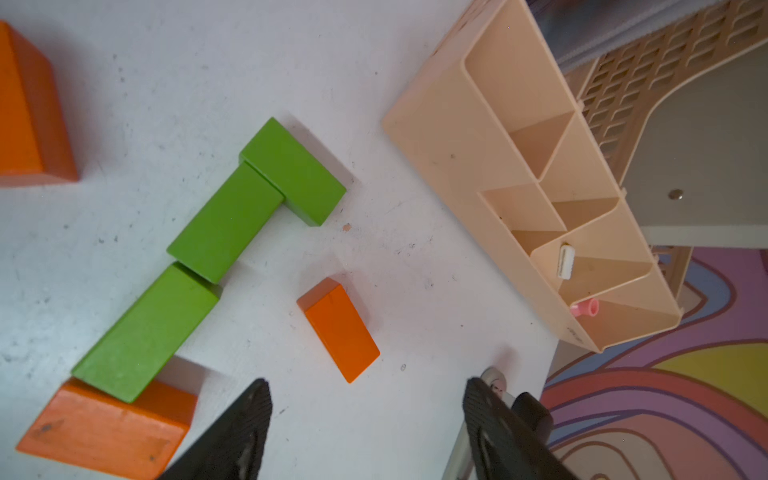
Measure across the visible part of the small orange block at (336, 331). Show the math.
Real size ~ 3.0 cm
Endpoints: (321, 341), (360, 316)
Size in pixels = sqrt((360 - 321)**2 + (341 - 316)**2) = 46 px
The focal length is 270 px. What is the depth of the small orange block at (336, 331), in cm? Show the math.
Depth = focal length * real size / size in pixels = 270 * 3.0 / 46 = 17.6 cm
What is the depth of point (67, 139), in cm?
13.9
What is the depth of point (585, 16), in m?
0.202
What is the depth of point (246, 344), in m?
0.182
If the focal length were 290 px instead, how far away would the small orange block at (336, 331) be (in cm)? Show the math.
Depth = focal length * real size / size in pixels = 290 * 3.0 / 46 = 18.9 cm
